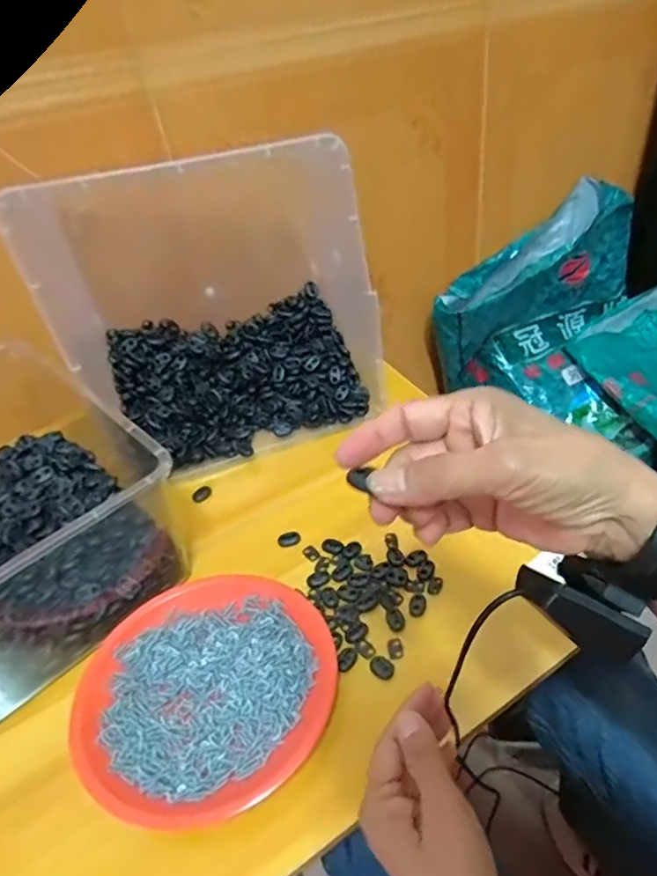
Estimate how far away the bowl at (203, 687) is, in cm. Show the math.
Edge pixels: (72, 703), (334, 703)
Physical span ~ 21.1 cm
Apparent span = 334 - 72 = 262 px
Focal length ~ 580 px
Depth = focal length * physical span / apparent span = 580 * 21.1 / 262 = 46.7 cm
